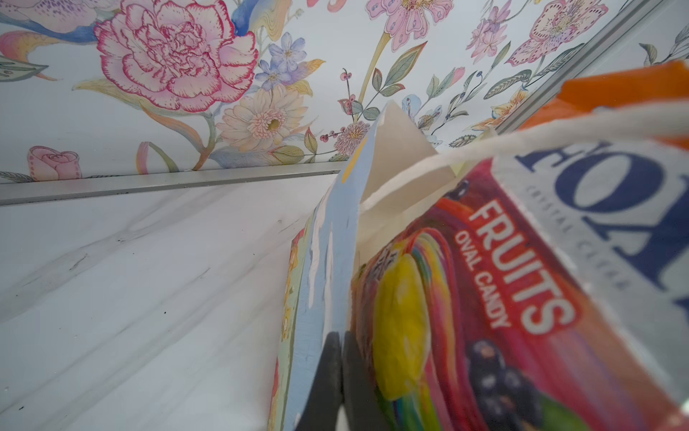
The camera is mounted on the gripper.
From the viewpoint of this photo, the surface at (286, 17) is 11.3 inches away.
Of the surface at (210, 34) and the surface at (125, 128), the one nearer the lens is the surface at (210, 34).
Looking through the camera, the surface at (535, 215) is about 3.0 inches away.
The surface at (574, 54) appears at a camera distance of 20.9 inches.
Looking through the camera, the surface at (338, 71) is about 14.6 inches away.
